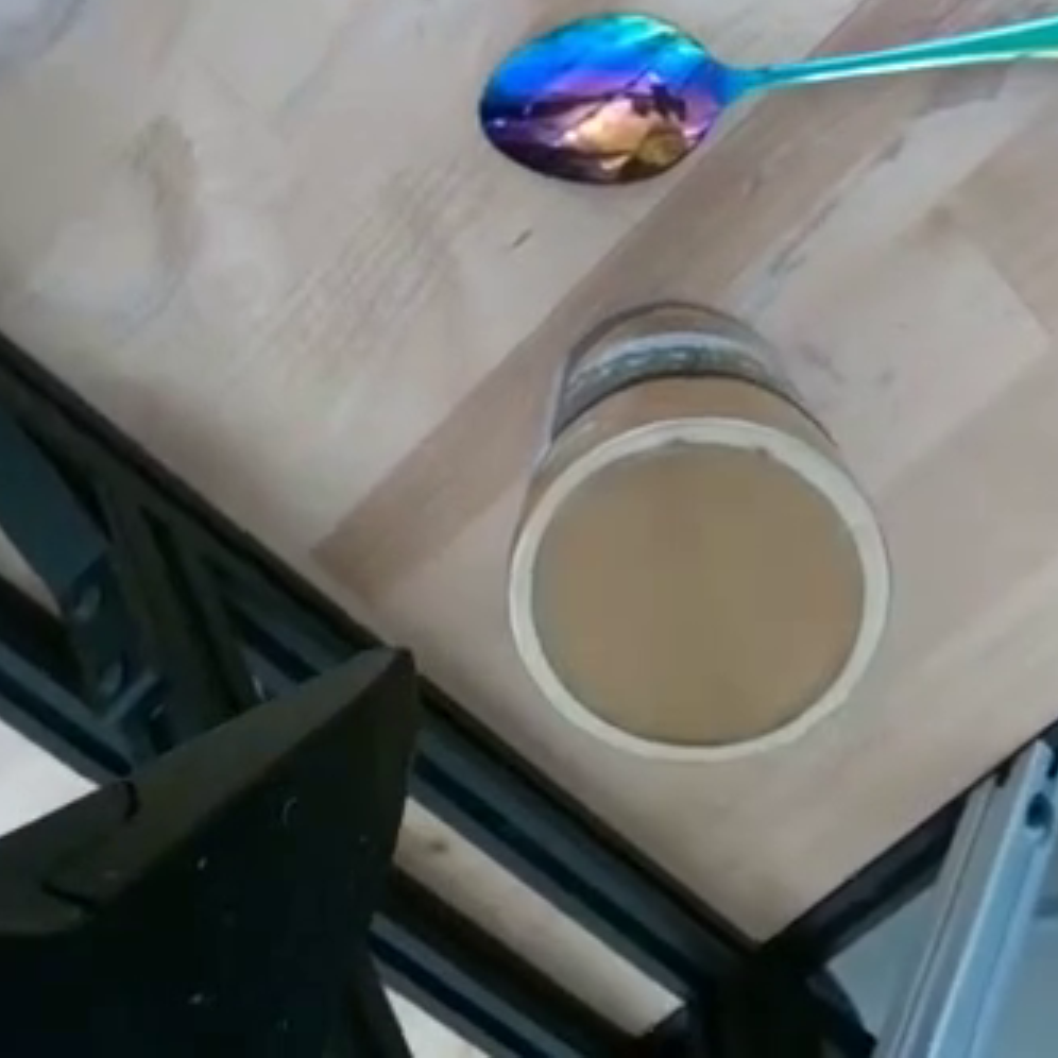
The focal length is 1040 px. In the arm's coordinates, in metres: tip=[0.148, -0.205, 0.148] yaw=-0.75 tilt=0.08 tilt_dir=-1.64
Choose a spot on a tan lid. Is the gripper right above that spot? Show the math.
Tan lid: pixel (693, 562)
Spot straight below the gripper: (716, 503)
Offset right in the image ≈ -0.003 m
Offset up in the image ≈ -0.010 m
Image right, in the arm's axes = (cos(yaw), sin(yaw)) = (cos(-0.75), sin(-0.75)) = (0.732, -0.682)
Image up, in the arm's axes = (-sin(yaw), cos(yaw)) = (0.682, 0.732)
Move = offset right × image right + offset up × image up = -0.003 × (0.732, -0.682) + (-0.010) × (0.682, 0.732) = (-0.009, -0.005) m
Goal = tip + move = (0.148, -0.205) + (-0.009, -0.005) = (0.139, -0.210) m
Length of the move = √((-0.009)² + (-0.005)²) = 0.010 m
Lined up (within 0.02 m)? 0.010 < 0.02, so yes
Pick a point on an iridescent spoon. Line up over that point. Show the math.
Iridescent spoon: pixel (846, 65)
Spot straight below the gripper: (716, 503)
Offset right in the image ≈ 0.037 m
Offset up in the image ≈ 0.058 m
Image right, in the arm's axes = (cos(yaw), sin(yaw)) = (cos(-0.75), sin(-0.75)) = (0.732, -0.682)
Image up, in the arm's axes = (-sin(yaw), cos(yaw)) = (0.682, 0.732)
Move = offset right × image right + offset up × image up = 0.037 × (0.732, -0.682) + 0.058 × (0.682, 0.732) = (0.067, 0.017) m
Goal = tip + move = (0.148, -0.205) + (0.067, 0.017) = (0.215, -0.188) m
Length of the move = √(0.067² + 0.017²) = 0.069 m
Already lined up (within 0.02 m)? 0.069 ≥ 0.02, so no
